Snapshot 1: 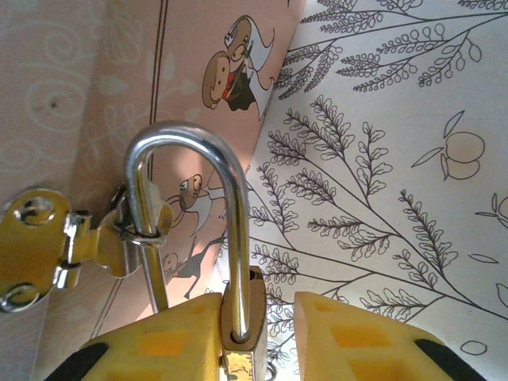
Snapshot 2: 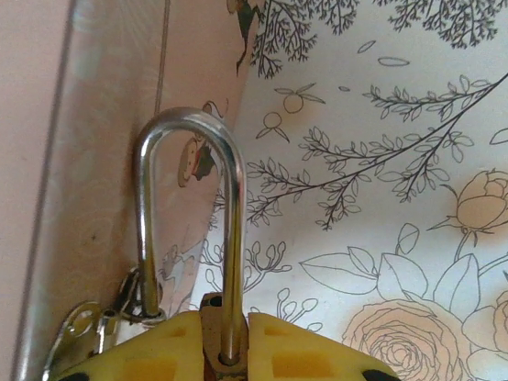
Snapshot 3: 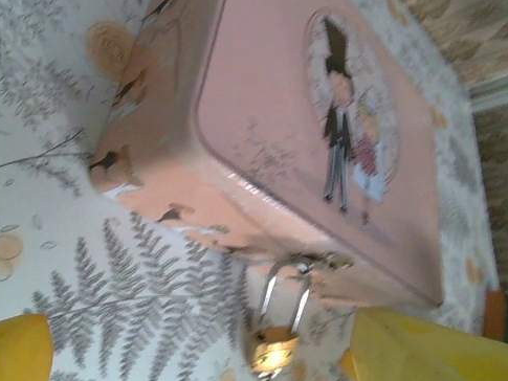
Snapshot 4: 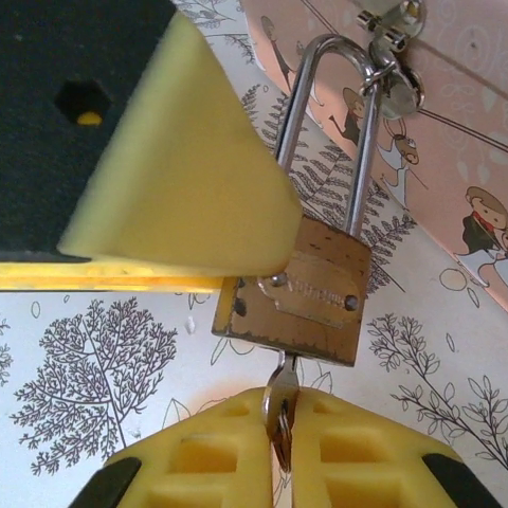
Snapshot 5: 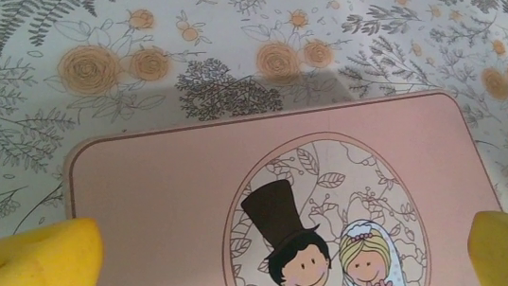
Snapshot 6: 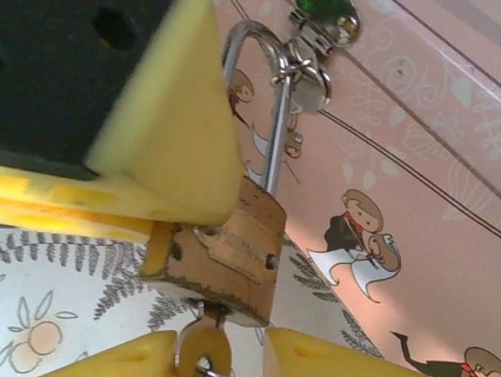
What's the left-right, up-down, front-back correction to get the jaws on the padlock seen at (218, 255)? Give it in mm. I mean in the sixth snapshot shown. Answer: left: 1 millimeter, up: 23 millimeters, forward: 1 millimeter
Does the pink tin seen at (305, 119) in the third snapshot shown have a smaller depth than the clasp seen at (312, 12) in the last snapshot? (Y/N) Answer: N
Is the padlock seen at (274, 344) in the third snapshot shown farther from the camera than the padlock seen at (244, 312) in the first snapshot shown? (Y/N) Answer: Y
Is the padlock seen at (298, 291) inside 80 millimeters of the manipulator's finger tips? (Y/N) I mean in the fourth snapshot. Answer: Y
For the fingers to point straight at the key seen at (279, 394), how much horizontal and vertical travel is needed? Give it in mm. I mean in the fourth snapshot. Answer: left: 0 millimeters, up: 12 millimeters
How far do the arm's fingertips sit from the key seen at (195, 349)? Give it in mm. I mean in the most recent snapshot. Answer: 12 millimeters
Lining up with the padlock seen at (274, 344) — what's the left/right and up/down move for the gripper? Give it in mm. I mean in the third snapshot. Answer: right: 47 millimeters, down: 124 millimeters
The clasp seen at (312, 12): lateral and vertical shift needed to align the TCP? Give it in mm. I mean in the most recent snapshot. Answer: right: 24 millimeters, up: 60 millimeters
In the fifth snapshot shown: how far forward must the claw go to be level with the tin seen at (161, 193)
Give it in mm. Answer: 63 millimeters
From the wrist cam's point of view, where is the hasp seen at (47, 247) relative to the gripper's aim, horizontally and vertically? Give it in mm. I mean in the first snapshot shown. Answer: left: 37 millimeters, up: 41 millimeters
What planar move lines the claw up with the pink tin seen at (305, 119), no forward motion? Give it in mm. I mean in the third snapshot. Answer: right: 54 millimeters, up: 10 millimeters
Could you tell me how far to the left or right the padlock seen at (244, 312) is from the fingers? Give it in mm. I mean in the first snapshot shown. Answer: left: 4 millimeters
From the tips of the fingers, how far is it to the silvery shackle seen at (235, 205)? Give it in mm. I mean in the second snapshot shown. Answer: 38 millimeters
